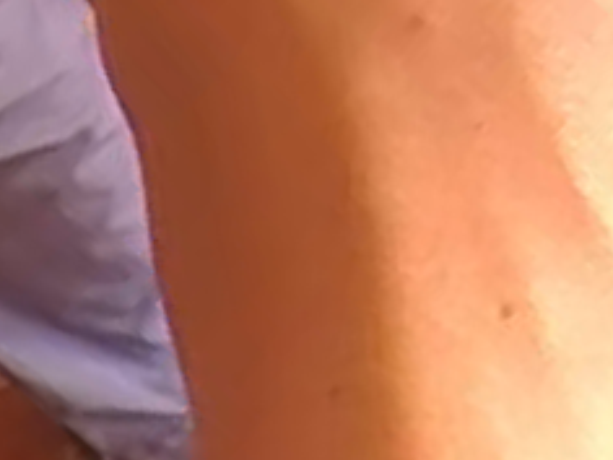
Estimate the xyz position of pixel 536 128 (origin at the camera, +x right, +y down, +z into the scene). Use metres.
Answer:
(0.025, -0.011, 0.199)

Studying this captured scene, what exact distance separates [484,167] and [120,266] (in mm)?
596

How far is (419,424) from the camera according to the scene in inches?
7.74

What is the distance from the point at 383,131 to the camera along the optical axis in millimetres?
197

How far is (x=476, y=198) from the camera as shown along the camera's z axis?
198 millimetres

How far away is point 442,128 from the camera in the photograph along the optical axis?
0.197 meters

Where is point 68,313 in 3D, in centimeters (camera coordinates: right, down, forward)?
(-10.5, 3.7, 80.7)

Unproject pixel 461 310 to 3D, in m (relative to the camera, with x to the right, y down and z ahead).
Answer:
(0.017, 0.009, 0.198)

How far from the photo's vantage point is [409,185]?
198mm

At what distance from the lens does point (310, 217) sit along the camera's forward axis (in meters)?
0.204

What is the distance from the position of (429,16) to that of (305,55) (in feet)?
0.048

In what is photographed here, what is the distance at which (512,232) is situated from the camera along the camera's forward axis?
19.9 cm

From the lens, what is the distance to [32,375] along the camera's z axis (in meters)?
0.822

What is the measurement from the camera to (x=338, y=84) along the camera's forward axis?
19.9cm
